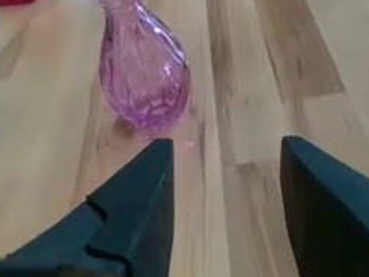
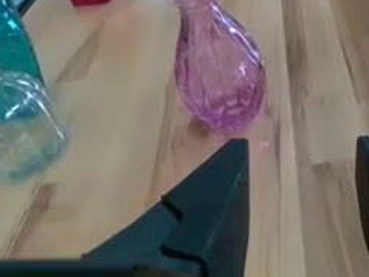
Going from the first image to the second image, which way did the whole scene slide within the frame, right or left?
right

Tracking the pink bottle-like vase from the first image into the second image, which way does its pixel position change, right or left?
right

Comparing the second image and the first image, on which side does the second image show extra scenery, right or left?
left

